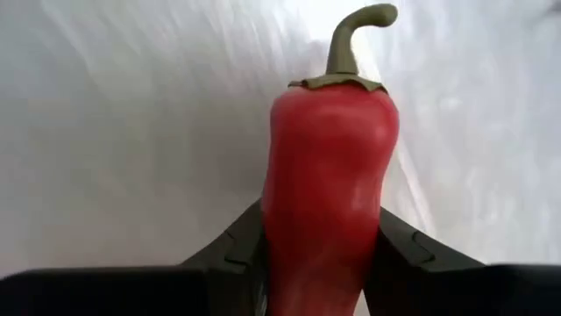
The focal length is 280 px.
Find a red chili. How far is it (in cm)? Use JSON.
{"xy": [329, 175], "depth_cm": 6.7}
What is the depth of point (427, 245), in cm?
6.6
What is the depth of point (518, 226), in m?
0.143
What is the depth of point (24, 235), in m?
0.140
